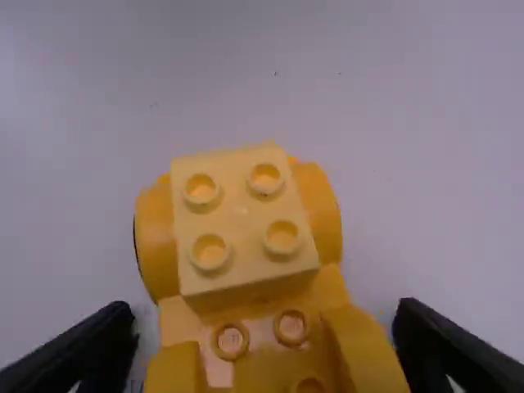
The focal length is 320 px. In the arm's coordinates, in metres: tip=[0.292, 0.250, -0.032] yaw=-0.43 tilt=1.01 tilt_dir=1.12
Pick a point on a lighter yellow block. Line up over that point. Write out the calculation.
Lighter yellow block: pixel (241, 216)
Where the gripper would land: (265, 318)
Gap right in the picture: about -0.005 m
Gap up in the picture: about 0.016 m
Picture right, in the arm's axes = (cos(yaw), sin(yaw)) = (cos(-0.43), sin(-0.43)) = (0.909, -0.417)
Picture up, in the arm's axes = (-sin(yaw), cos(yaw)) = (0.417, 0.909)
Move = gap right * picture right + gap up * picture up = -0.005 * (0.909, -0.417) + 0.016 * (0.417, 0.909) = (0.002, 0.017) m
New position = tip + move = (0.292, 0.250) + (0.002, 0.017) = (0.294, 0.267) m
Distance to move = sqrt(0.002^2 + 0.017^2) = 0.017 m
Lined up already (within 0.02 m)? 0.017 < 0.02, so yes
